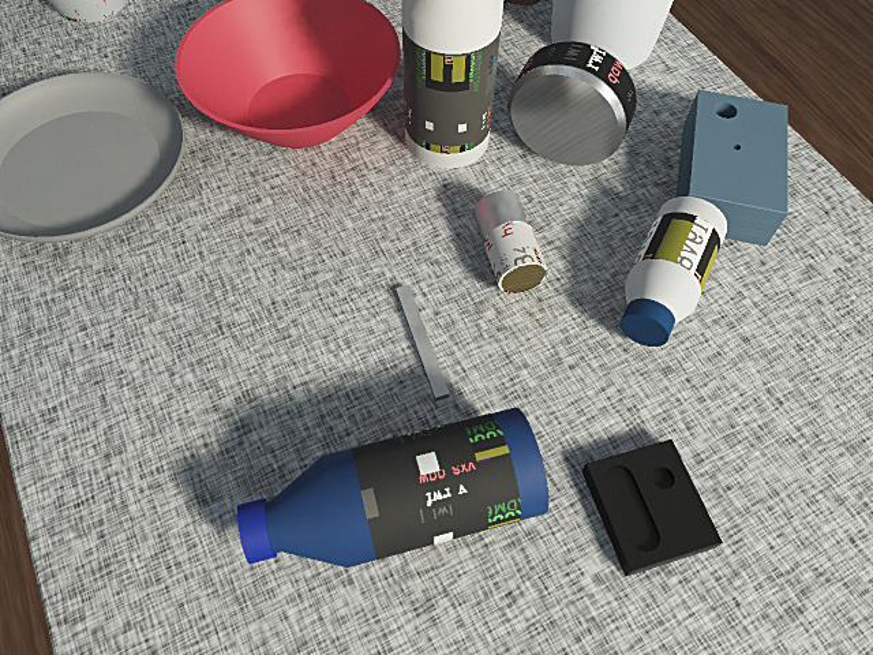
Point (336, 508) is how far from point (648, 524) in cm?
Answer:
approx. 17 cm
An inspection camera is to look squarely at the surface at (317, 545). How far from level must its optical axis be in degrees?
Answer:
approx. 30 degrees
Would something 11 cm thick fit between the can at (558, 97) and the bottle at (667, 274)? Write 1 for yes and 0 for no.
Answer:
0
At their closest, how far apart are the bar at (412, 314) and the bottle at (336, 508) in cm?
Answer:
approx. 3 cm
